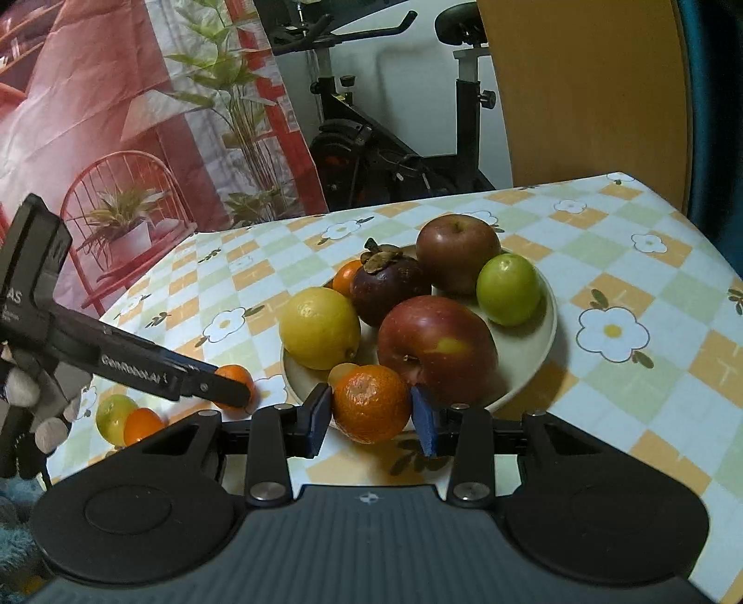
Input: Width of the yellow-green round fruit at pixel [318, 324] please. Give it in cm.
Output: about 5.3 cm
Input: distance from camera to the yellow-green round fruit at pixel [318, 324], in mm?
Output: about 215 mm
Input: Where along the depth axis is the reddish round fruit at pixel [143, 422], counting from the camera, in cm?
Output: about 21.2 cm
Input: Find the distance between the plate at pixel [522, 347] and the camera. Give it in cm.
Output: about 20.1 cm
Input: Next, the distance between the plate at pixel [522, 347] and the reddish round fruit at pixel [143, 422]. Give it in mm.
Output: about 274 mm
